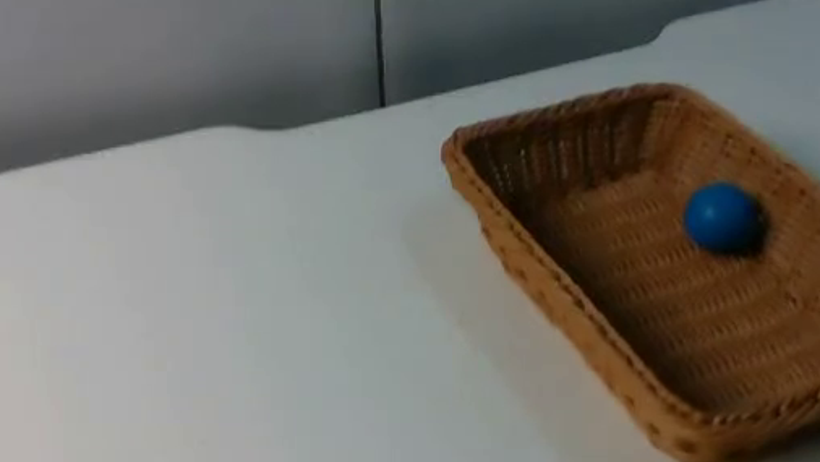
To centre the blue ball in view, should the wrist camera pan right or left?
right
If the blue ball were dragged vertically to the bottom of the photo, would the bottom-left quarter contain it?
no
